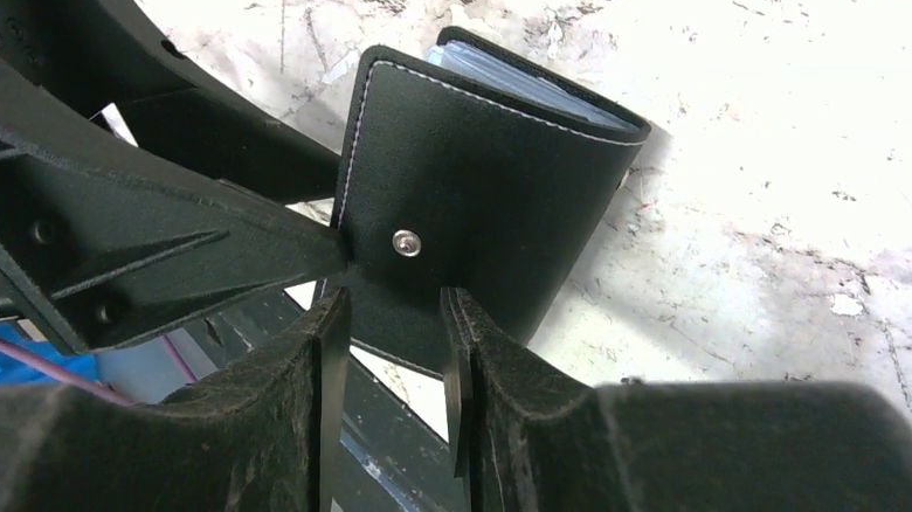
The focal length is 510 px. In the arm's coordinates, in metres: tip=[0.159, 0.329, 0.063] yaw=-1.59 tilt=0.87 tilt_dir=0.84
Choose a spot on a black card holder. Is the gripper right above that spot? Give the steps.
Black card holder: at (479, 170)
Spot straight below the gripper: (418, 286)
Error right in the picture ≈ 0.019 m
Error up in the picture ≈ 0.038 m
Picture right, in the arm's axes = (cos(yaw), sin(yaw)) = (cos(-1.59), sin(-1.59)) = (-0.019, -1.000)
Picture up, in the arm's axes = (-sin(yaw), cos(yaw)) = (1.000, -0.019)
Move = error right * picture right + error up * picture up = 0.019 * (-0.019, -1.000) + 0.038 * (1.000, -0.019) = (0.038, -0.020) m
Target = tip + move = (0.159, 0.329) + (0.038, -0.020) = (0.197, 0.309) m
Length of the move = sqrt(0.038^2 + (-0.020)^2) = 0.043 m
Lined up (within 0.02 m)? 0.043 >= 0.02, so no
